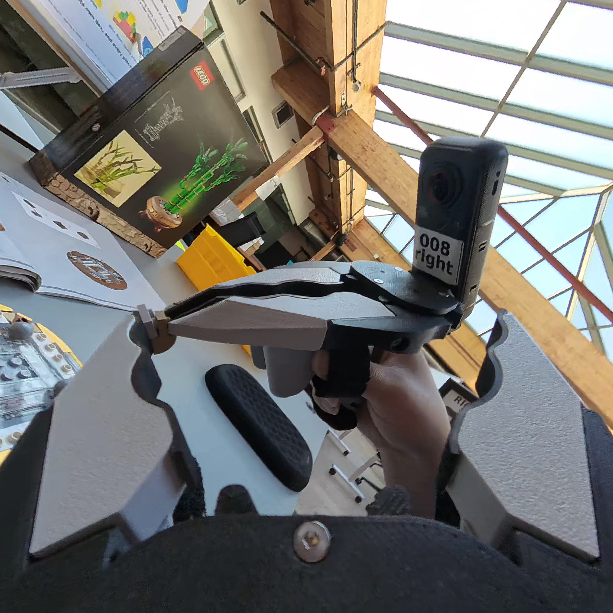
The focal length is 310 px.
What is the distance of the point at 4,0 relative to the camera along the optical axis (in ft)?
12.867

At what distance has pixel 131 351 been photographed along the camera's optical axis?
3.93 inches

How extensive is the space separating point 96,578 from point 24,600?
1.2 cm

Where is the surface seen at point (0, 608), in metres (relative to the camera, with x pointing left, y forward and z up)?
(0.046, 0.046, -0.045)

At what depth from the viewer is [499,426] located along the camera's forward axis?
0.069 metres

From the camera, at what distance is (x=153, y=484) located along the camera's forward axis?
0.207 feet

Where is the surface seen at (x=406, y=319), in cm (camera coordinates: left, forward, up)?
(-5.1, 15.3, -0.7)

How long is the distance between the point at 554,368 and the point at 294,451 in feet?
1.131

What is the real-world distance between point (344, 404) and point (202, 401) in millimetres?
184

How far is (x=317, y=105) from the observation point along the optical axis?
512.0 centimetres

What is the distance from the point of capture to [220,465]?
270mm

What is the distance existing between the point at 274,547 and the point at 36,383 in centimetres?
17.8

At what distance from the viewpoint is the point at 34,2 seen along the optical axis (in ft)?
1.194

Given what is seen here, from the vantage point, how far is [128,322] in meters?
0.115

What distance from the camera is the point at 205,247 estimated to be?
2.160ft

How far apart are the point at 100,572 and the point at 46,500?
0.021 meters

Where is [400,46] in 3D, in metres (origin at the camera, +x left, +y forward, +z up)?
(-1.365, 4.619, 3.695)
